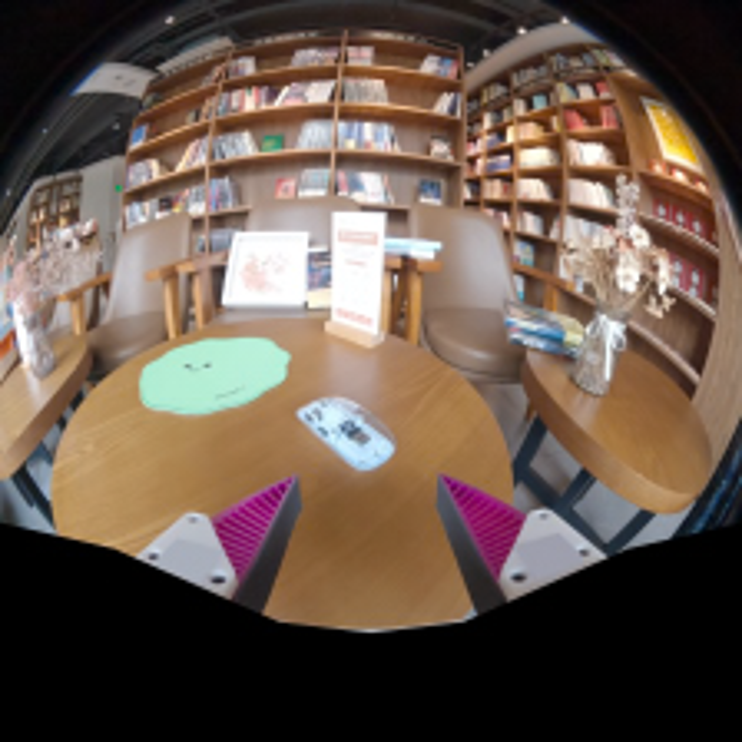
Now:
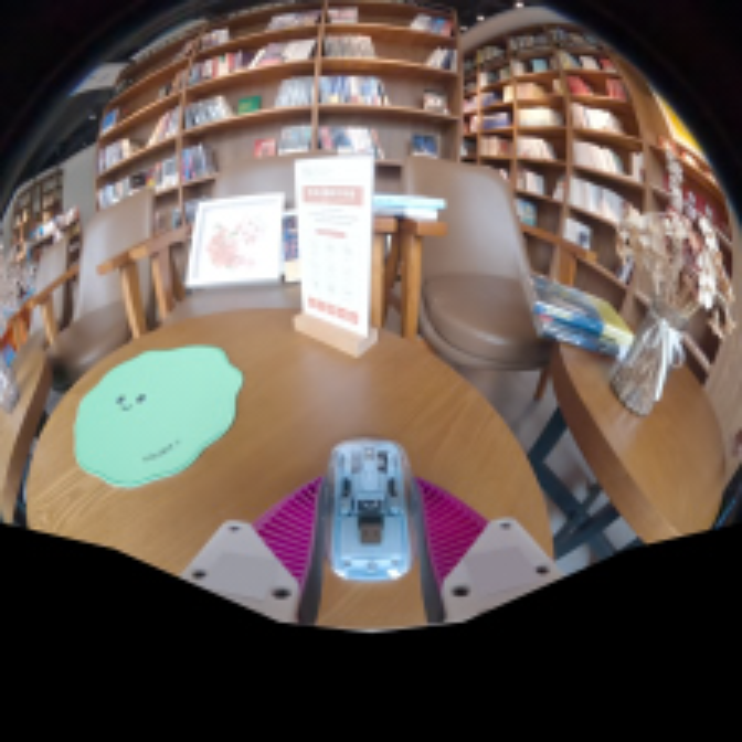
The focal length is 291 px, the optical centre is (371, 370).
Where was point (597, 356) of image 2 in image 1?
[561, 357]
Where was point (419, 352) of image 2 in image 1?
[414, 348]
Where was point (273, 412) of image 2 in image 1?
[313, 374]
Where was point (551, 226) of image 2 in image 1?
[547, 266]
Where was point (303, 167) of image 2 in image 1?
[338, 217]
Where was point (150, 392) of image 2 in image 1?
[215, 361]
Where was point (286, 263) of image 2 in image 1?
[309, 292]
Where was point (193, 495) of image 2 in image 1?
[256, 415]
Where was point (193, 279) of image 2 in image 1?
[228, 299]
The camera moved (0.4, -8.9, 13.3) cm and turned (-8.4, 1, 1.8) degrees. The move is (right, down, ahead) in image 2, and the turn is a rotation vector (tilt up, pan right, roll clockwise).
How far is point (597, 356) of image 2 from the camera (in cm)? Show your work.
In image 1: (561, 357)
Lens distortion: too large to triangulate
Depth by eye ≈ 37.5 cm
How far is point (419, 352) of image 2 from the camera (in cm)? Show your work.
In image 1: (414, 348)
Lens distortion: small
With the camera's turn undone = (414, 348) rotated by (8.4, -1, -1.8) degrees = (408, 303)
Shift in y = 303 - 352 = -49 px
Pixels from centre = 303 - 370 = -67 px
Depth = (focal length · move down - pixels from centre · move ahead) / shift = (291 · (-8.9) - (-67) · 13.3) / (-49) = (-2589.9 - (-891.1)) / (-49) = -1698.8 / (-49) = 34.7 cm
